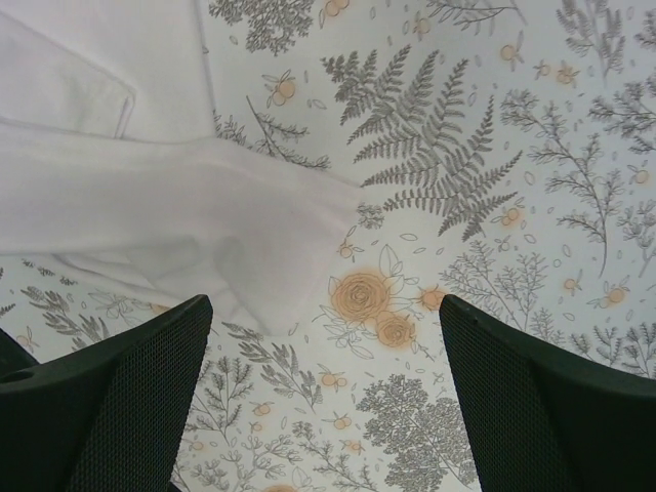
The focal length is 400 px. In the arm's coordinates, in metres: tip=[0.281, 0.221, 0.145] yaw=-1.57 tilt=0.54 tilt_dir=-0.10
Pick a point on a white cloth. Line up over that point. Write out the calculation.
White cloth: at (51, 87)
Spot straight below the gripper: (315, 213)
Error right in the picture ≈ -0.158 m
Error up in the picture ≈ 0.081 m
Picture right, in the arm's axes = (cos(yaw), sin(yaw)) = (cos(-1.57), sin(-1.57)) = (0.001, -1.000)
Picture up, in the arm's axes = (-sin(yaw), cos(yaw)) = (1.000, 0.001)
Move = error right · picture right + error up · picture up = -0.158 · (0.001, -1.000) + 0.081 · (1.000, 0.001) = (0.081, 0.158) m
Target = tip + move = (0.281, 0.221) + (0.081, 0.158) = (0.362, 0.379) m
Length of the move = √(0.081² + 0.158²) = 0.178 m
Lined up before the move (within 0.02 m)? 0.178 ≥ 0.02, so no
